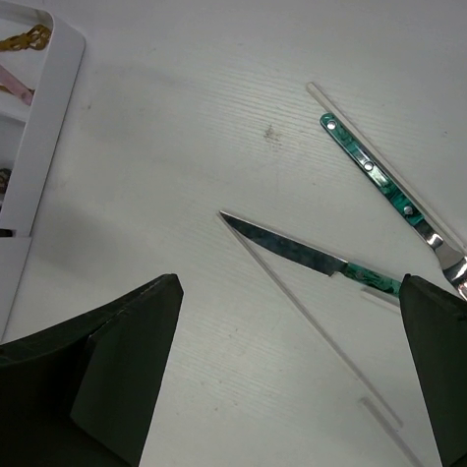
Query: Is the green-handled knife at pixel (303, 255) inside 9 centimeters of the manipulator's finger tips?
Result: no
